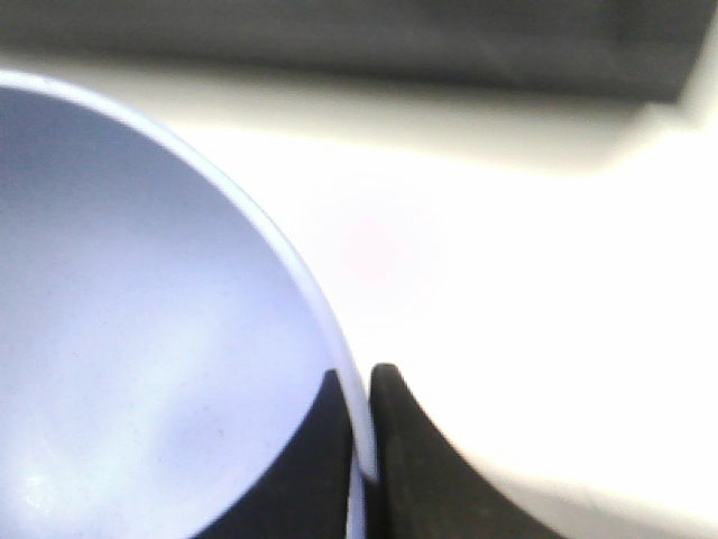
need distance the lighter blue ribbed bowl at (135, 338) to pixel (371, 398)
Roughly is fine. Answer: The real-world distance between the lighter blue ribbed bowl at (135, 338) and pixel (371, 398) is approximately 8 centimeters.
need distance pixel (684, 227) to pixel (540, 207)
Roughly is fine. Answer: The real-world distance between pixel (684, 227) and pixel (540, 207) is approximately 8 centimeters.
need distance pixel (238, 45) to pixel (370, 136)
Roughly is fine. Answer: The real-world distance between pixel (238, 45) and pixel (370, 136) is approximately 10 centimeters.
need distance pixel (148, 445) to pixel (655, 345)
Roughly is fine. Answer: The real-world distance between pixel (148, 445) and pixel (655, 345) is approximately 31 centimeters.
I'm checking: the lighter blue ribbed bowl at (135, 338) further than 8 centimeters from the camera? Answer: Yes.
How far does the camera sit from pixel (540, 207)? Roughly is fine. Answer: From the lens, pixel (540, 207) is about 33 centimeters away.
